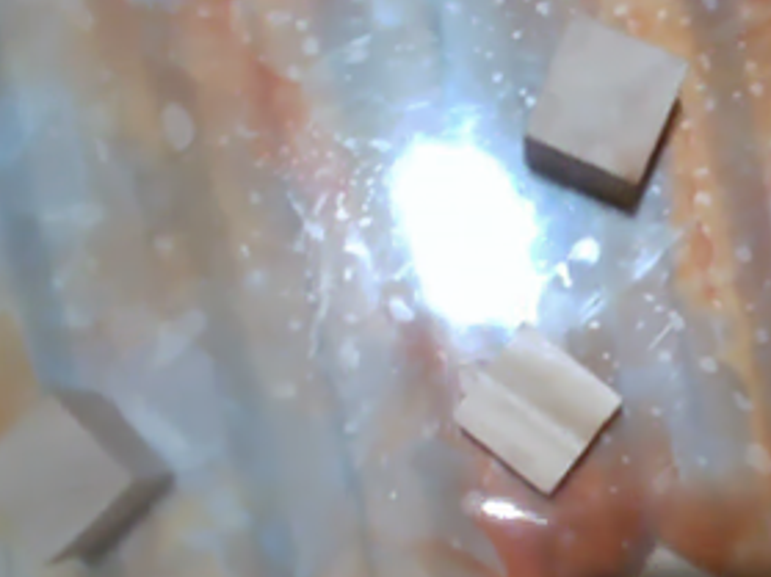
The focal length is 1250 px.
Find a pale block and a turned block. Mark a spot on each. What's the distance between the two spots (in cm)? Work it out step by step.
Pale block: pixel (537, 409), depth: about 29.2 cm
Turned block: pixel (75, 478), depth: about 29.3 cm
Gap across the image: about 10.9 cm
Depth gap = 29.3 - 29.2 = 0.1 cm
Distance = sqrt(gap across the image^2 + depth gap^2) = sqrt(10.9^2 + 0.1^2) = 10.9 cm
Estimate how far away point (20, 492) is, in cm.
29.3
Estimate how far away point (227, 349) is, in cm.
32.1
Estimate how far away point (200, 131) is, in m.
0.32
